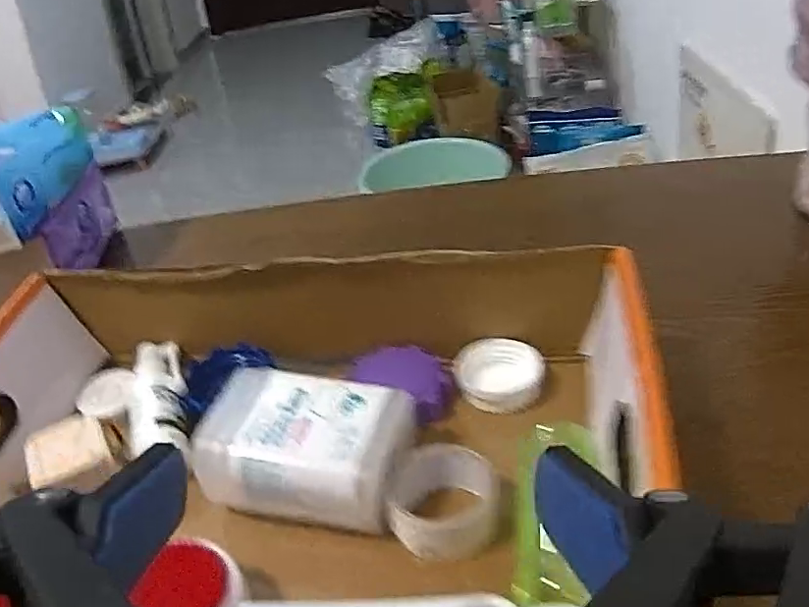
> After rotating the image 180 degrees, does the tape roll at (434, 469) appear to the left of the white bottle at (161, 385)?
yes
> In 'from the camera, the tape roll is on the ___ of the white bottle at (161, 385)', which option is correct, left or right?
right
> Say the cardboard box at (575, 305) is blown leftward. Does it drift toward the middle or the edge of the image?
the middle
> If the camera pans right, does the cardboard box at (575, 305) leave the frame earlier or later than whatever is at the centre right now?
later
